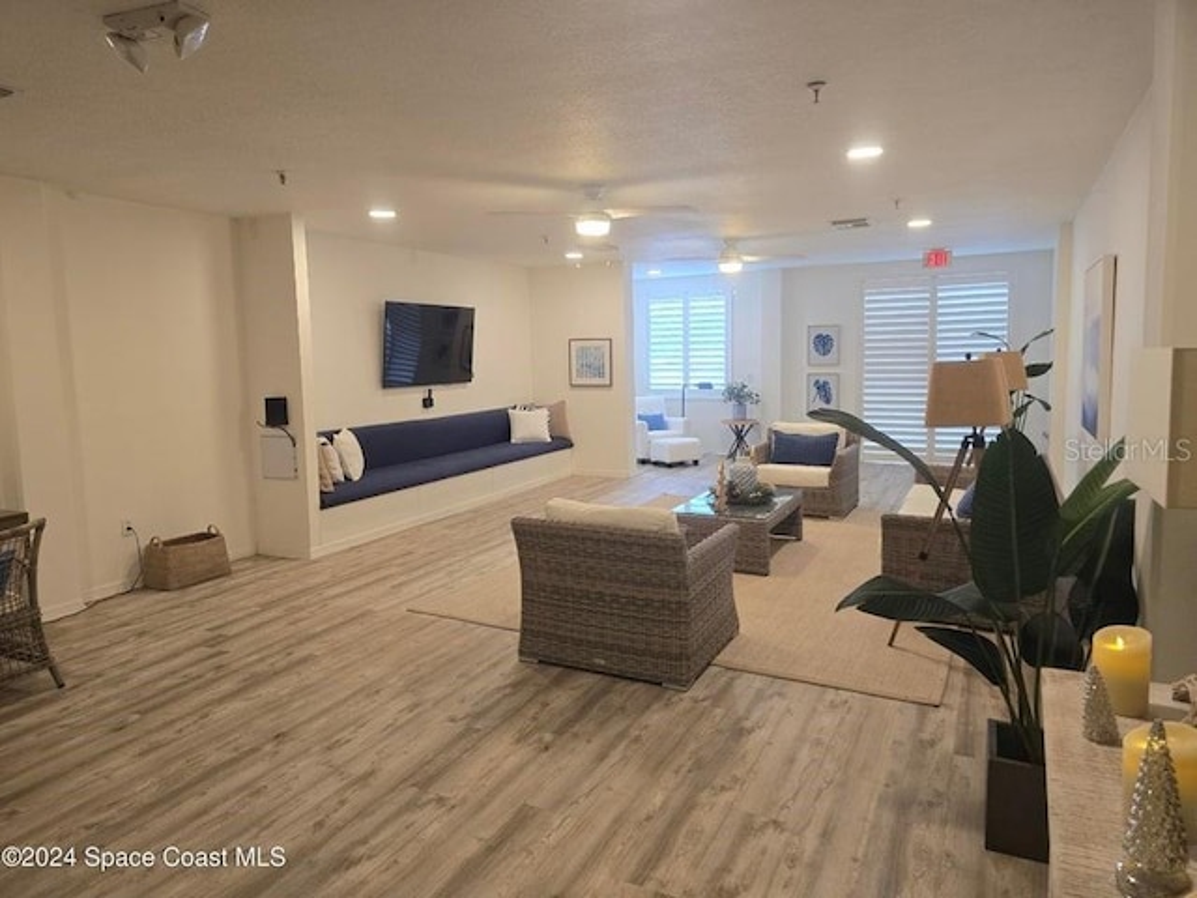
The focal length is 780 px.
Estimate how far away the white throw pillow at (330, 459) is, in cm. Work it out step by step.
Endpoints: (322, 435), (338, 483)
True size ≈ 41.7 cm
Size in pixels = √((338 − 322)² + (483 − 435)²) = 51 px
Distance = focal length × true size / size in pixels = 780 × 41.7 / 51 = 637.8 cm
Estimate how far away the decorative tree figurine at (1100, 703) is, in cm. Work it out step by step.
Endpoints: (1091, 665), (1108, 746)
True size ≈ 18.3 cm
Size in pixels = √((1108 − 1091)² + (746 − 665)²) = 83 px
Distance = focal length × true size / size in pixels = 780 × 18.3 / 83 = 172.0 cm
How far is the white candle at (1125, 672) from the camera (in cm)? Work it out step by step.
Endpoints: (1122, 625), (1122, 717)
True size ≈ 21.4 cm
Size in pixels = 717 − 625 = 92 px
Distance = focal length × true size / size in pixels = 780 × 21.4 / 92 = 181.4 cm
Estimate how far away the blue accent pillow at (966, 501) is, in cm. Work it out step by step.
Endpoints: (970, 483), (964, 520)
True size ≈ 22.6 cm
Size in pixels = √((970 − 964)² + (520 − 483)²) = 37 px
Distance = focal length × true size / size in pixels = 780 × 22.6 / 37 = 476.4 cm
